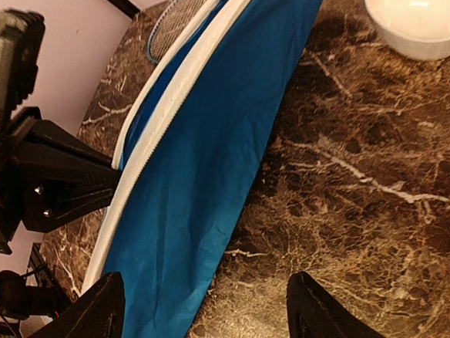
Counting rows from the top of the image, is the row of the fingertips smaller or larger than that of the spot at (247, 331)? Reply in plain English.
The row number is smaller for the fingertips.
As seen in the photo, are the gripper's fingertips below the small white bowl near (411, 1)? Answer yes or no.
Yes.
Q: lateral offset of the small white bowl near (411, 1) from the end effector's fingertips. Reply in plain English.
With respect to the gripper tips, the lateral displacement of the small white bowl near (411, 1) is 8.9 in to the right.
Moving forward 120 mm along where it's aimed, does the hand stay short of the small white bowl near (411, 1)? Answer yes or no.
yes
